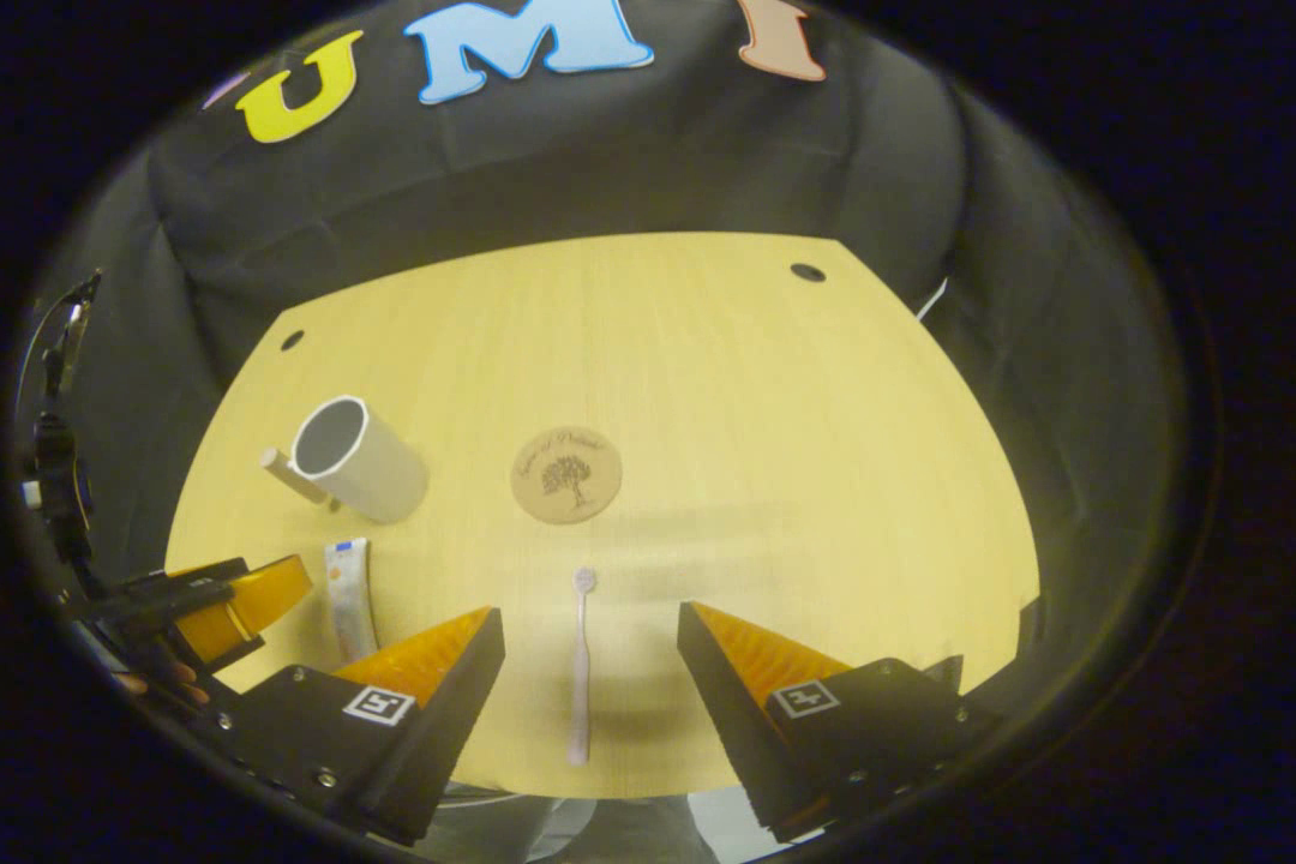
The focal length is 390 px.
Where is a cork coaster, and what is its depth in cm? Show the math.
Location: (567, 472)
Endpoints: (511, 475), (621, 475)
Size in pixels = 621 - 511 = 110 px
Physical size ≈ 8.3 cm
Depth = focal length · physical size / size in pixels = 390 · 8.3 / 110 = 29.4 cm
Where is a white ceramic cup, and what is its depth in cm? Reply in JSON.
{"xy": [353, 454], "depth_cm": 20.9}
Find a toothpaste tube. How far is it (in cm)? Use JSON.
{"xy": [342, 553], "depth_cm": 25.7}
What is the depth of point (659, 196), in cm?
47.7
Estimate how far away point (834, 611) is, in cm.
18.9
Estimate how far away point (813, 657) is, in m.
0.085
